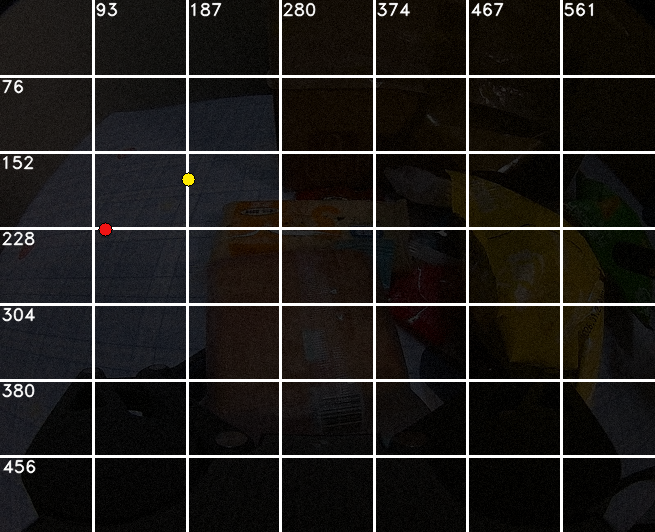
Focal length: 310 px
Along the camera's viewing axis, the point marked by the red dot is 20 cm out.
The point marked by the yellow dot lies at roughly 24 cm from the camera.
